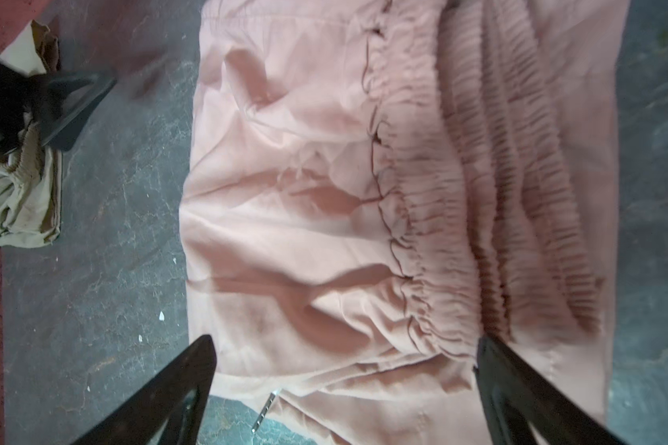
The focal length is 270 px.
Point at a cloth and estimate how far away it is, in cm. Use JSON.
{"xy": [398, 209], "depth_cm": 12.6}
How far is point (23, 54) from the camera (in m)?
0.399
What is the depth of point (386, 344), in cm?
13.6
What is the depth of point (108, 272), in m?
0.329
